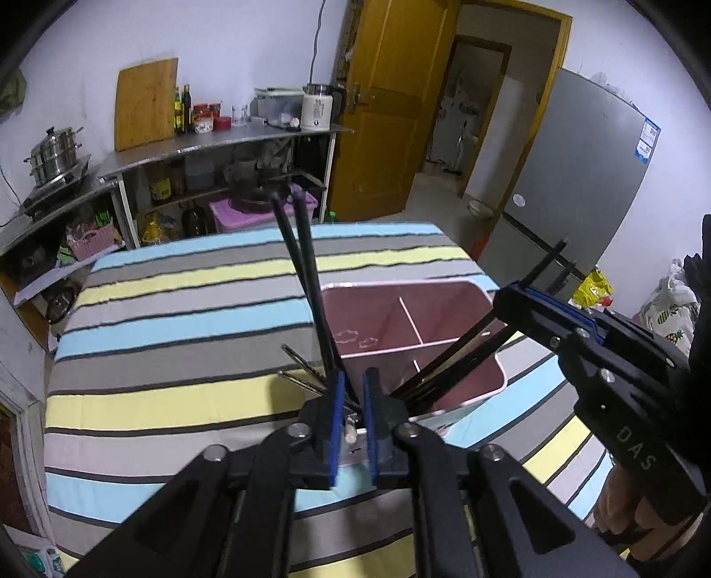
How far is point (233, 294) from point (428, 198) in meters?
2.656

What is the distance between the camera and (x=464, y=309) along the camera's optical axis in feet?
0.755

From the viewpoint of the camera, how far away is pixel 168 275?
1.177ft

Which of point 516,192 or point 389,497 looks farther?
point 516,192

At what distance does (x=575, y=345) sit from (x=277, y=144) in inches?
63.00

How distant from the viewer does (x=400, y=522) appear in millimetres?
193

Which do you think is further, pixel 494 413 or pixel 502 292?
pixel 494 413

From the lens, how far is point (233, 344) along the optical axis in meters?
0.293

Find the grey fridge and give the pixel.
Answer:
(578, 187)

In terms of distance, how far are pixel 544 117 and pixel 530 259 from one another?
2.078 ft

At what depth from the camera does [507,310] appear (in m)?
0.111

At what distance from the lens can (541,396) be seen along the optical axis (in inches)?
11.93

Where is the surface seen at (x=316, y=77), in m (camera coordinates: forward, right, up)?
(1.236, -0.218, 1.401)

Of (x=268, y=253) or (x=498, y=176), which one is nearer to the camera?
(x=268, y=253)

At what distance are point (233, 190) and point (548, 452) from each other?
153.7 centimetres

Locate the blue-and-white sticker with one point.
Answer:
(647, 140)

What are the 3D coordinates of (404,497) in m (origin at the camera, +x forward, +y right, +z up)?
(0.211, 0.050, -0.183)

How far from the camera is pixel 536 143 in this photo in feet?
2.508

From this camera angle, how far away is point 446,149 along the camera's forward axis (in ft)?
10.585
